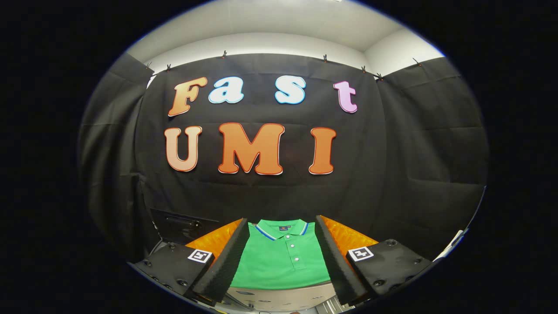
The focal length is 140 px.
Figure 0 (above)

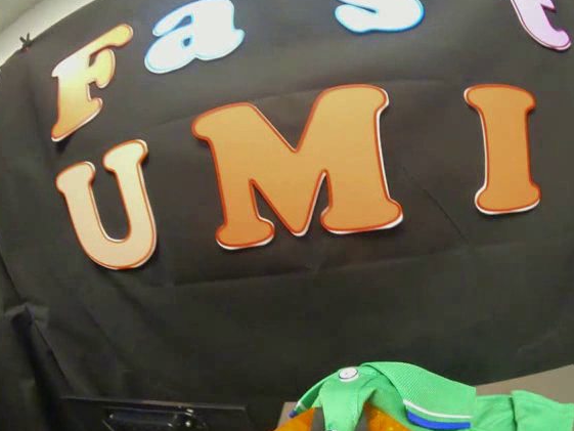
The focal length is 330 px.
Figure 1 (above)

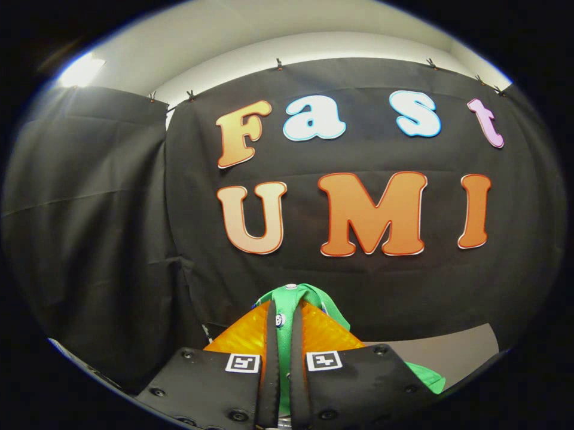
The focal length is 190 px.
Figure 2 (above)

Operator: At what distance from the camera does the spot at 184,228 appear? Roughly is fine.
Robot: 87 centimetres.
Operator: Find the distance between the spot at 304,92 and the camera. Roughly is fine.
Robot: 67 centimetres.
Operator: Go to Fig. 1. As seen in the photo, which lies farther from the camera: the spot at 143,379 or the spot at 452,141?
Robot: The spot at 143,379.
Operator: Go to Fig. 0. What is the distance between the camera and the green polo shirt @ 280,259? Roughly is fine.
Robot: 29 centimetres.
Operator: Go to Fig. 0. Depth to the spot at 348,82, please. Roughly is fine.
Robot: 90 centimetres.
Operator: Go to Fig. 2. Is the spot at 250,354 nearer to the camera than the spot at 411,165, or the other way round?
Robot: The spot at 250,354.
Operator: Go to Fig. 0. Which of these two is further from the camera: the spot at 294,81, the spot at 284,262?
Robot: The spot at 294,81.
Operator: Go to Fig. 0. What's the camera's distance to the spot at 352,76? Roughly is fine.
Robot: 91 centimetres.
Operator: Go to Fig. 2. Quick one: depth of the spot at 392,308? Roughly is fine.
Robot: 61 centimetres.
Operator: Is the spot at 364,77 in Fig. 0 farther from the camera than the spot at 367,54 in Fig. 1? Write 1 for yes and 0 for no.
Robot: 1
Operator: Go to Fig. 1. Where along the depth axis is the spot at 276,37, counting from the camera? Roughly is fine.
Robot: 62 centimetres.
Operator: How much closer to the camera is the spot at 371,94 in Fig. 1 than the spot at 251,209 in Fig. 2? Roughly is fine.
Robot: 19 centimetres.
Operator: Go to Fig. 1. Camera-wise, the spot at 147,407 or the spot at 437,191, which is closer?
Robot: The spot at 147,407.
